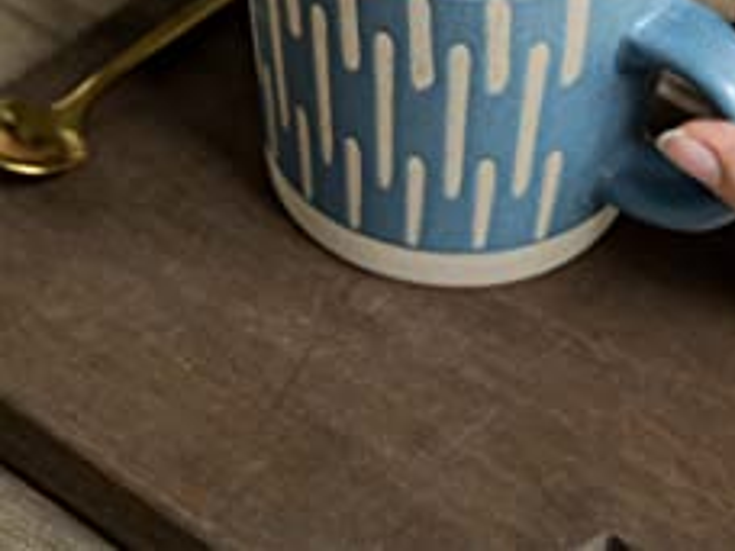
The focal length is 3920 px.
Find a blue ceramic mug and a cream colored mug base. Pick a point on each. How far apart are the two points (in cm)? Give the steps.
Blue ceramic mug: pixel (481, 59), depth ≈ 70.8 cm
Cream colored mug base: pixel (430, 259), depth ≈ 74.9 cm
Gap in the image plane ≈ 4.3 cm
Depth gap = 74.9 − 70.8 = 4.1 cm
Total distance = √(gap in the image plane² + depth gap²) = √(4.3² + 4.1²) = 5.9 cm
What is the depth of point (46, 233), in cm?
75.6
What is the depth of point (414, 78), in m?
0.713
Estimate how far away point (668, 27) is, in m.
0.721
